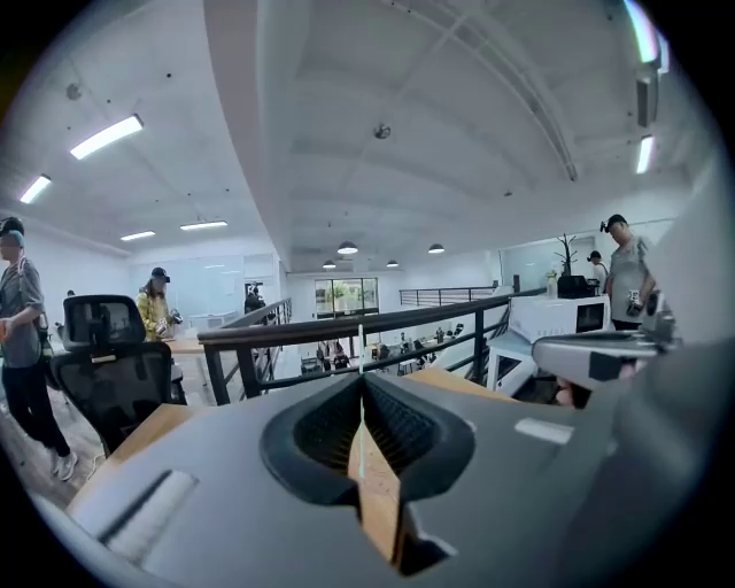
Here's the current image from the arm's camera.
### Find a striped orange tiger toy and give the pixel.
I don't see a striped orange tiger toy.

